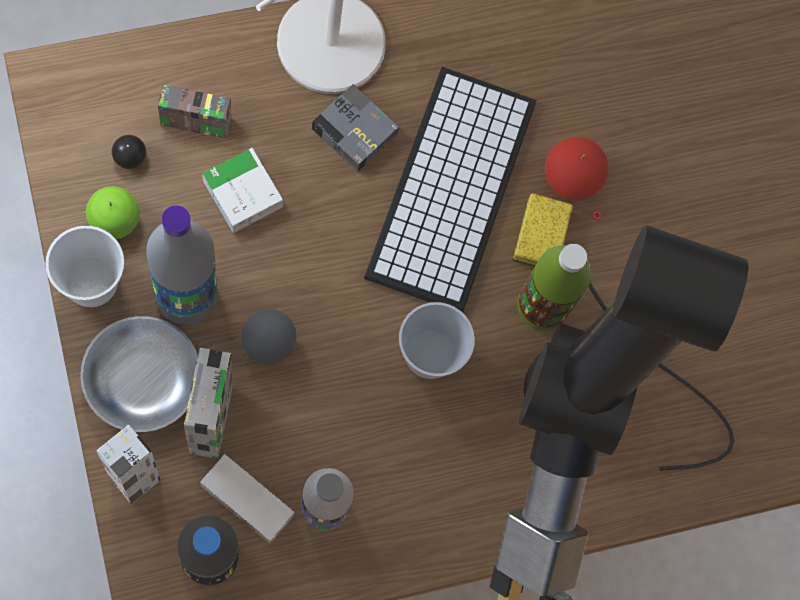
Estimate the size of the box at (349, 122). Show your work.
Physical size ≈ 8.6 cm
Endpoints: (331, 104), (379, 150)
Size in the image = √((379 − 331)² + (150 − 104)²) = 66 px
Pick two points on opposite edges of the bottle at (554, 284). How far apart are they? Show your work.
Physical size ≈ 6.2 cm
Endpoints: (533, 271), (577, 300)
Size in the image = √((577 − 533)² + (300 − 271)²) = 53 px
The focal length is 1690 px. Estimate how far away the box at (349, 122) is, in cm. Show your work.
Depth = focal length × physical size / size in the image = 1690 × 8.6 / 66 = 220.2 cm
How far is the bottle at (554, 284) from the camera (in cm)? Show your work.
Depth = focal length × physical size / size in the image = 1690 × 6.2 / 53 = 197.7 cm
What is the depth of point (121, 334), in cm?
204.1
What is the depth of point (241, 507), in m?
1.982
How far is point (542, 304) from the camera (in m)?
2.006
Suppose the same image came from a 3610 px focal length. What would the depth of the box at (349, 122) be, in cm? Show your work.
Depth = focal length × physical size / size in the image = 3610 × 8.6 / 66 = 470.4 cm
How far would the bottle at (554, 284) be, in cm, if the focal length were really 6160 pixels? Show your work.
Depth = focal length × physical size / size in the image = 6160 × 6.2 / 53 = 720.6 cm
